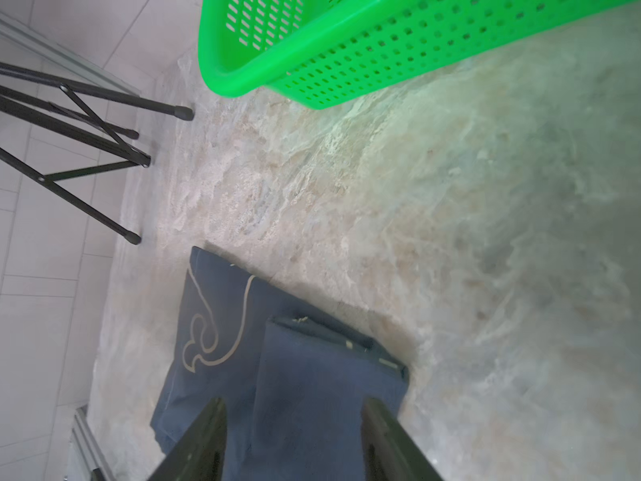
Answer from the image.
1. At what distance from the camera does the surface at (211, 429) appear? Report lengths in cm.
7 centimeters
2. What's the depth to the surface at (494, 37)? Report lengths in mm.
165 millimeters
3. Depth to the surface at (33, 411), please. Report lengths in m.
0.54 meters
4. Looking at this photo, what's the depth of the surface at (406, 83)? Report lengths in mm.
213 millimeters
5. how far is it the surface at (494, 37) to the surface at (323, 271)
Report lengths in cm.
18 centimeters
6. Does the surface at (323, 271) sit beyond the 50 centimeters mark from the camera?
No
